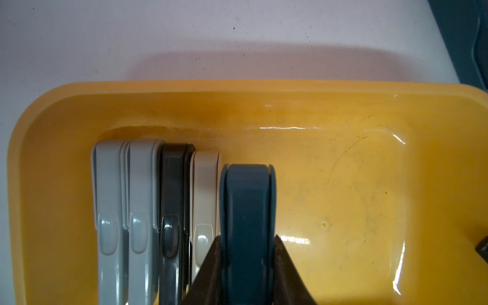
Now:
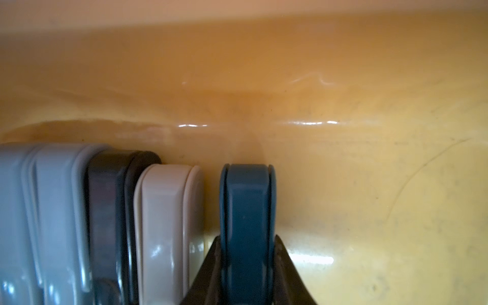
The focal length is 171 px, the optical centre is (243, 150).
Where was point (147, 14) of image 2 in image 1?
[191, 66]
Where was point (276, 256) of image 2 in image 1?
on the gripper
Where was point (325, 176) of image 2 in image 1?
[293, 158]
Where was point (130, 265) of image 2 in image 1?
[187, 204]
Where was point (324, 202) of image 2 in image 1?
[293, 174]
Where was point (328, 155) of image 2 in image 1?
[294, 146]
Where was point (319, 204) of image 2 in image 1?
[290, 175]
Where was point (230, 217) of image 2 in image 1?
on the gripper
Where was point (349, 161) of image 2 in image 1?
[305, 149]
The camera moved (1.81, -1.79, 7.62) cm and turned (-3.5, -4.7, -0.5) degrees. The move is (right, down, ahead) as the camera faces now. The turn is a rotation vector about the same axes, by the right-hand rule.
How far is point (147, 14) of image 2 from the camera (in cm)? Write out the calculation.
In image 1: (191, 66)
Lens distortion: small, but non-square pixels can throw off triangulation
Depth ≈ 10.3 cm
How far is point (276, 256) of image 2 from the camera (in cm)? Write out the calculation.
In image 1: it moves with the camera, so can't triangulate
Depth ≈ 7.7 cm
